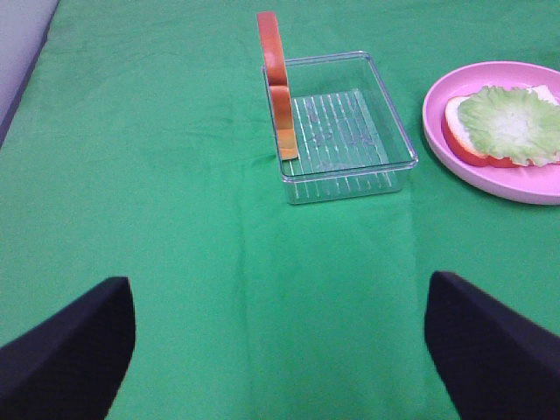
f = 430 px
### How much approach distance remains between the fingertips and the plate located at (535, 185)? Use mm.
The plate located at (535, 185) is 307 mm ahead.

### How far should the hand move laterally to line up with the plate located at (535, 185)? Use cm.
My estimate is 26.4 cm right.

